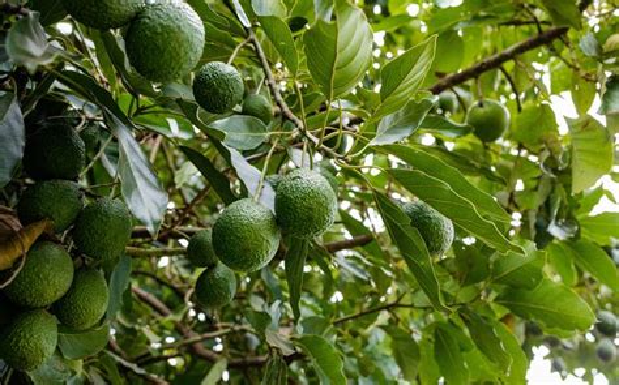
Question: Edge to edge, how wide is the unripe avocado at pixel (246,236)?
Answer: 7.0 centimeters

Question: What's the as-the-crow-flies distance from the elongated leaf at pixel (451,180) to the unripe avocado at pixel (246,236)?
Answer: 24.1 centimeters

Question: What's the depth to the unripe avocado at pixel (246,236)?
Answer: 105.6 centimeters

